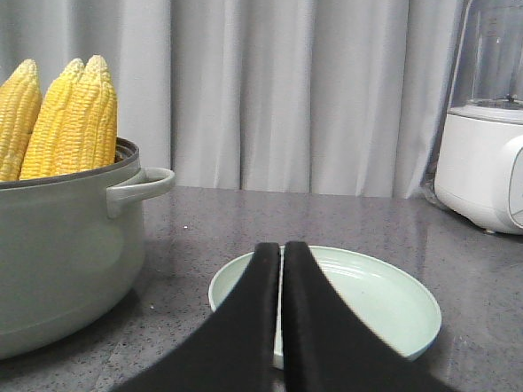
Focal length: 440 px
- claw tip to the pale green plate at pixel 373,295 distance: 0.327 meters
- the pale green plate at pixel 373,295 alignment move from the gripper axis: 0.089 meters right, 0.197 meters down
